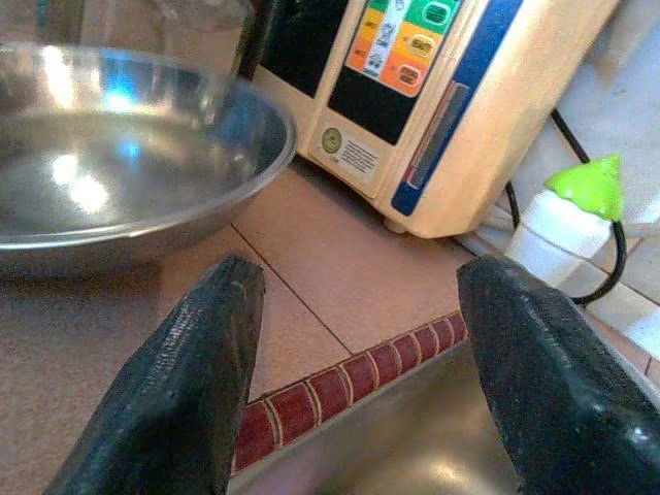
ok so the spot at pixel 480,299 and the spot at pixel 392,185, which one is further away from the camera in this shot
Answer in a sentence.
The more distant is the spot at pixel 392,185.

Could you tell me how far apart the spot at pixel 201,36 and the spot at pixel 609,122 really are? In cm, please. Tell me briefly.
About 31.7 centimetres, straight-line.

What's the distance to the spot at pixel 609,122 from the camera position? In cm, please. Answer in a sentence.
The camera is 33.0 centimetres from the spot at pixel 609,122.

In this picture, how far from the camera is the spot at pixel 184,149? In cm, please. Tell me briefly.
Depth: 21.9 centimetres.

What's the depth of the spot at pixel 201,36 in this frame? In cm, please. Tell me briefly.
Somewhere near 27.8 centimetres.

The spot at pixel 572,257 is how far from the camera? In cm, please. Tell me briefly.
26.4 centimetres or so.

